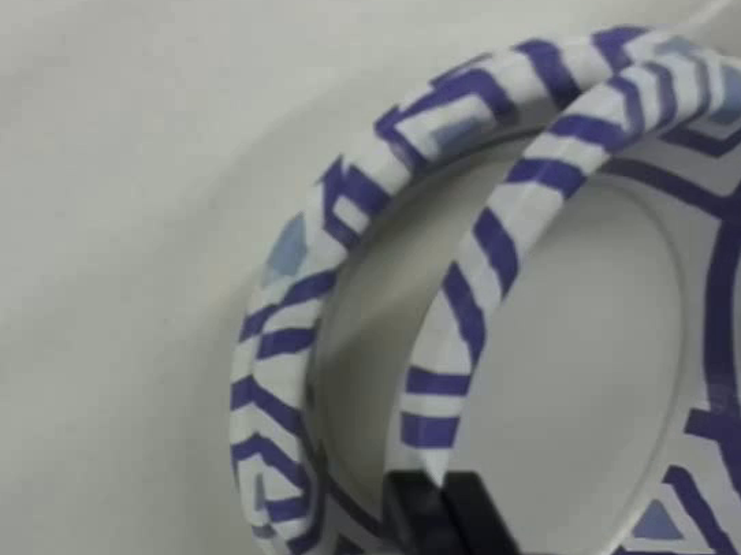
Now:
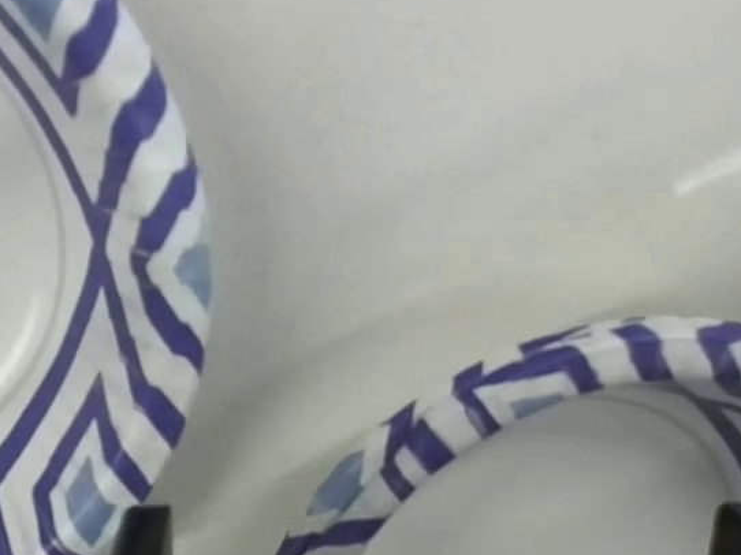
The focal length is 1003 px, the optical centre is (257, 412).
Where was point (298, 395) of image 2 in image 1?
[234, 203]
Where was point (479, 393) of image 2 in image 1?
[399, 126]
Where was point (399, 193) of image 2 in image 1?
out of view
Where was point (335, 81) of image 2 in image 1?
out of view
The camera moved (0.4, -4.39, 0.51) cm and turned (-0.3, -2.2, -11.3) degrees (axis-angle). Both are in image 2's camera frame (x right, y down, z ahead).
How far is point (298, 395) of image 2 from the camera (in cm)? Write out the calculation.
In image 1: (234, 203)
Lens distortion: small
Without the rotation = (234, 203) rotated by (0.3, 2.2, 11.3) degrees = (314, 201)
Parallax in y = 201 - 395 = -194 px
Pixels from centre = 201 - 412 = -211 px
Depth = (focal length * move down - pixels from centre * move ahead) / parallax = (1003 * (-4.39) - (-211) * 0.51) / (-194) = (-4403.17 - (-107.61)) / (-194) = -4295.56 / (-194) = 22.1 cm
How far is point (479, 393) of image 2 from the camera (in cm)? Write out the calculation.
In image 1: (399, 126)
Lens distortion: small
Without the rotation = (399, 126) rotated by (0.3, 2.2, 11.3) degrees = (493, 156)
Parallax in y = 156 - 393 = -237 px
Pixels from centre = 156 - 412 = -256 px
Depth = (focal length * move down - pixels from centre * move ahead) / parallax = (1003 * (-4.39) - (-256) * 0.51) / (-237) = (-4403.17 - (-130.56)) / (-237) = -4272.61 / (-237) = 18.0 cm
